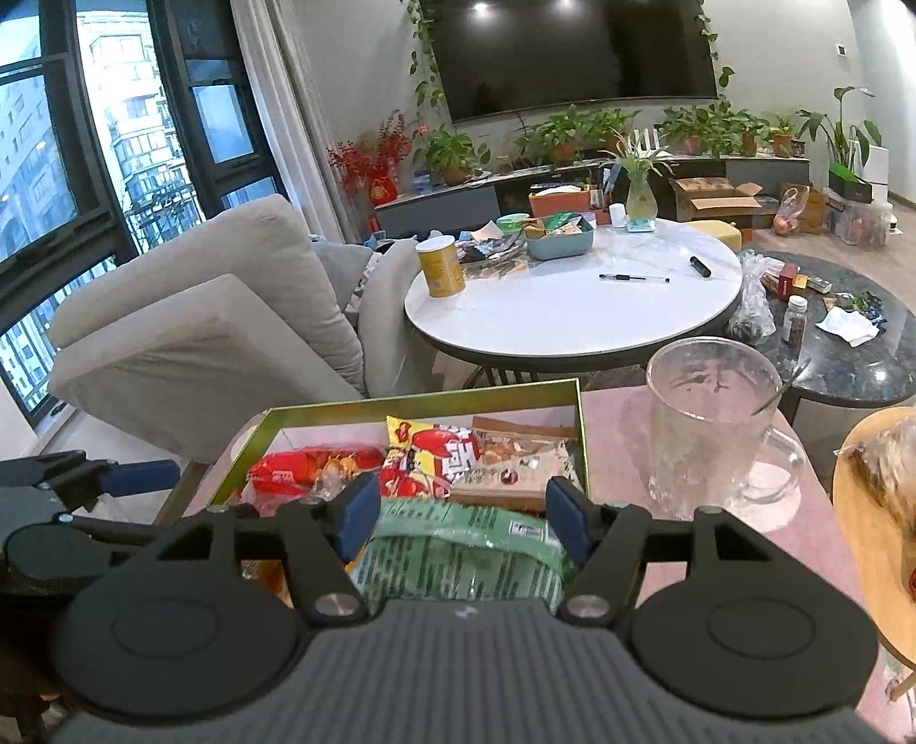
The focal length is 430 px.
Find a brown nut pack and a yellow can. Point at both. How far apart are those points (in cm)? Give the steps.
Brown nut pack: at (516, 464), depth ≈ 24.2 cm
Yellow can: at (441, 266), depth ≈ 86.8 cm
Offset in the image plane ≈ 29.8 cm
Depth offset = 86.8 - 24.2 = 62.6 cm
Straight-line distance = sqrt(offset in the image plane^2 + depth offset^2) = sqrt(29.8^2 + 62.6^2) = 69.3 cm
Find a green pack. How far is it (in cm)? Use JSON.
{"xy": [458, 555], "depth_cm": 19.2}
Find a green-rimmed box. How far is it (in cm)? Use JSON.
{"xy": [424, 401], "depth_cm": 33.1}
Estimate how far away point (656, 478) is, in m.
0.26
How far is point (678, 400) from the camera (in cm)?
23.5
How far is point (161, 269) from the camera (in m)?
0.49
